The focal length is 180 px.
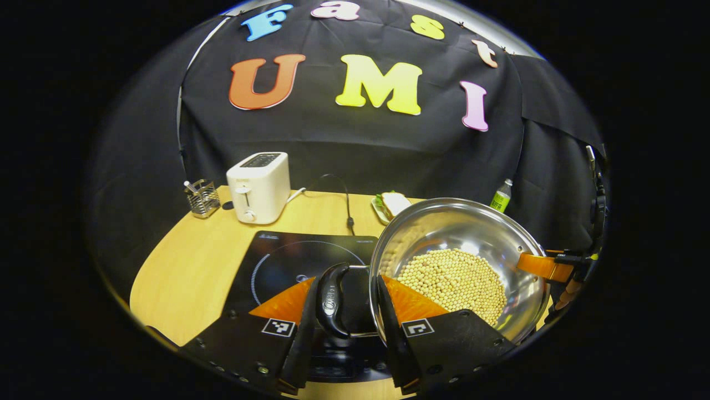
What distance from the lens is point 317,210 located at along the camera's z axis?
52.0 cm

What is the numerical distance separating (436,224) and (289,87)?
671 mm

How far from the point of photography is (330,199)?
0.595 m

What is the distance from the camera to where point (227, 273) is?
256 mm

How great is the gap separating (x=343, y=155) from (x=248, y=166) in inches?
14.58

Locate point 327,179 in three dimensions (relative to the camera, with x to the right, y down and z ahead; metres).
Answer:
(-0.102, -0.104, 0.691)

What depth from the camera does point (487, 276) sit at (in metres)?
0.181

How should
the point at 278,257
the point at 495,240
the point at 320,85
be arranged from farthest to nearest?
the point at 320,85, the point at 278,257, the point at 495,240

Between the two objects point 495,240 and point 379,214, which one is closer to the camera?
point 495,240

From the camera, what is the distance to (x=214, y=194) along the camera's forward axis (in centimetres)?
41.9

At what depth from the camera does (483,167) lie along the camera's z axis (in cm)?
69.4

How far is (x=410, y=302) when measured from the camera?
0.290 feet

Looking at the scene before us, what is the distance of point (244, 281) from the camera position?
0.224 metres

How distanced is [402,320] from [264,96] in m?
0.749

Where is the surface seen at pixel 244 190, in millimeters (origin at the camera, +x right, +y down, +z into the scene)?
(-249, -33, 350)

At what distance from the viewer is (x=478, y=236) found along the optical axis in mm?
222

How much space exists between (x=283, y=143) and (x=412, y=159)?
20.42 inches

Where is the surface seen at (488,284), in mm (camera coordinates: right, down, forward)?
(190, 131, 169)

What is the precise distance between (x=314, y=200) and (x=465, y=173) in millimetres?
690

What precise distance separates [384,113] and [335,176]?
34.0cm

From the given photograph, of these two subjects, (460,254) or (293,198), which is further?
(293,198)

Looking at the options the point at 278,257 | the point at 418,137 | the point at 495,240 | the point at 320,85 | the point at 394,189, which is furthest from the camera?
the point at 394,189

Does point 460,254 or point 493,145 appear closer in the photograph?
point 460,254
